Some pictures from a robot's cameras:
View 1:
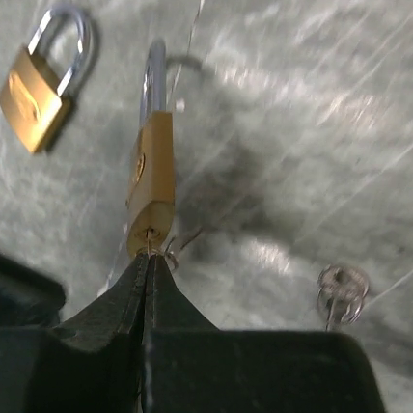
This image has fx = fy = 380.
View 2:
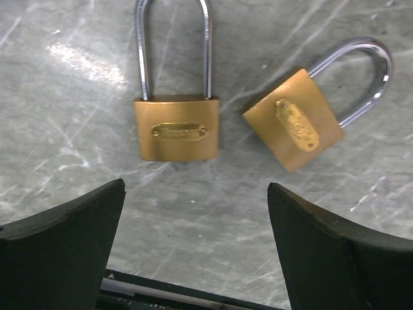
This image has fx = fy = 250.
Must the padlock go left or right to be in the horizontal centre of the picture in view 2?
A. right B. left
B.

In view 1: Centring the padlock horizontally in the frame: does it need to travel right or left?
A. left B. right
B.

